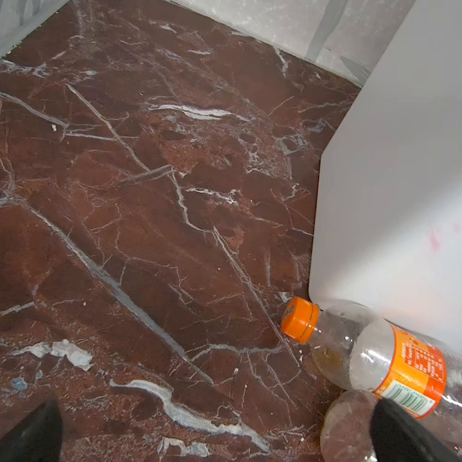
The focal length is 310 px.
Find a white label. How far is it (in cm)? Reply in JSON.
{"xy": [410, 395], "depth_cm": 22.4}
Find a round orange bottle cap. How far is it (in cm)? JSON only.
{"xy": [301, 313], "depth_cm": 24.1}
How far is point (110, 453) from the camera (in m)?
0.213
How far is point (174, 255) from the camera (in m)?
0.288
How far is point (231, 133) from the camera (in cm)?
37.3
